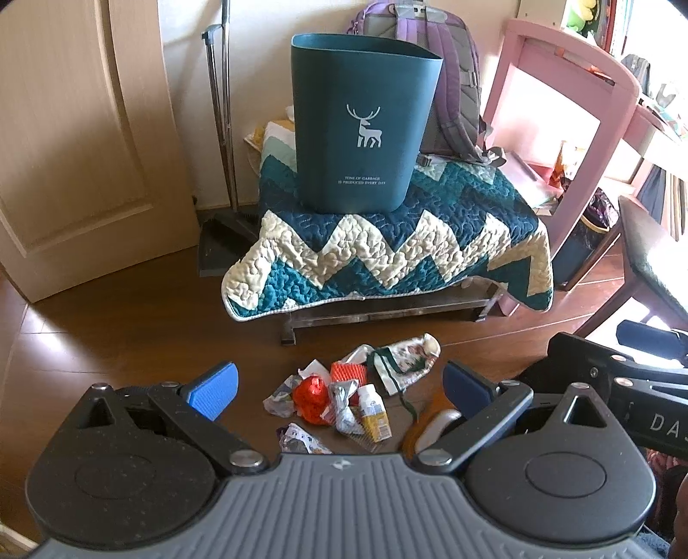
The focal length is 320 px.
the red crumpled ball at [310, 394] width estimate: 78 millimeters
closer to viewer the dustpan at [224, 241] vs the red crumpled ball at [310, 394]: the red crumpled ball
